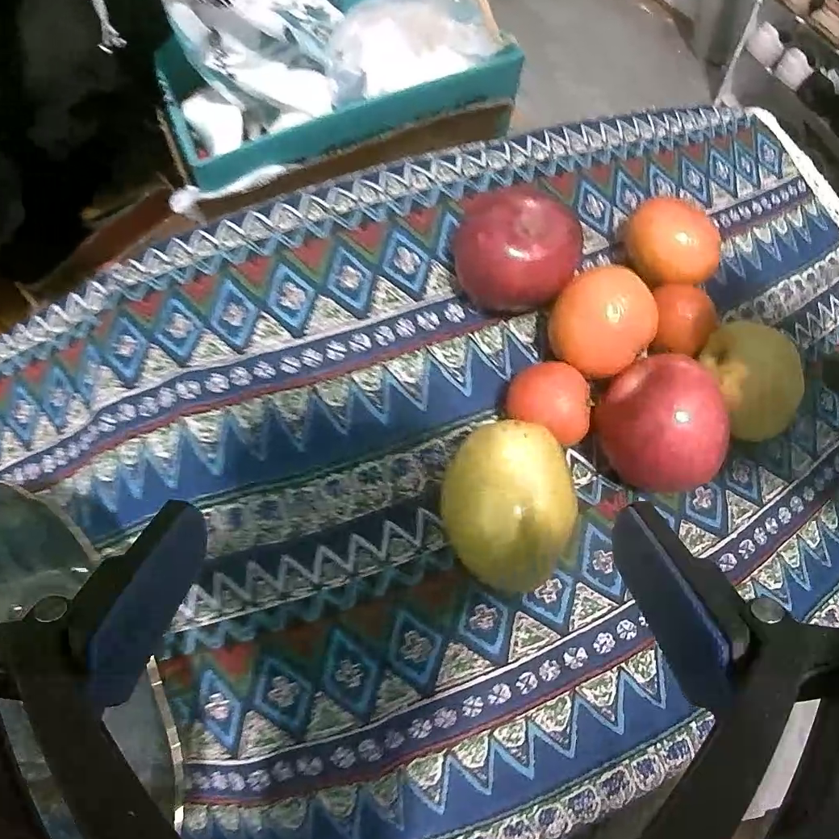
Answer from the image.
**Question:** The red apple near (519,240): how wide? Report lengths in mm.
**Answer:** 70mm

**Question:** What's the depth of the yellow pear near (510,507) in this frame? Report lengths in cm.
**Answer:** 19.0cm

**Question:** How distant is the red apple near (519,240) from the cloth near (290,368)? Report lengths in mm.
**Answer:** 140mm

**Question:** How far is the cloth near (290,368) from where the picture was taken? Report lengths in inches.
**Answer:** 10.6in

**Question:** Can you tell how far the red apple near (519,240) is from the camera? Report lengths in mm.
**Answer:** 243mm

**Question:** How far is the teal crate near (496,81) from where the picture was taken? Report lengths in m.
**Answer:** 0.435m

